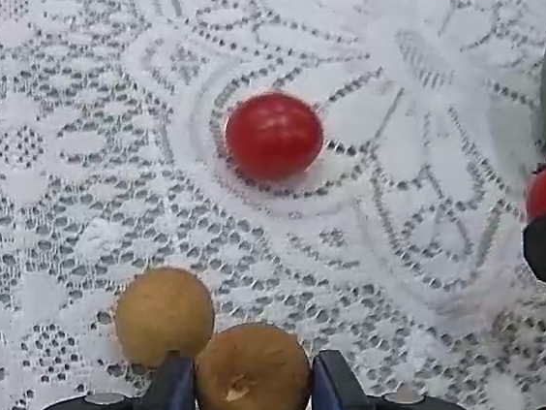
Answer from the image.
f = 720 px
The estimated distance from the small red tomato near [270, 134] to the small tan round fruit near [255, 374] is 105 mm.
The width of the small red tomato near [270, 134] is 33 mm.
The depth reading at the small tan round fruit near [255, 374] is 148 mm.
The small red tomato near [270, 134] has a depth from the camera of 235 mm.
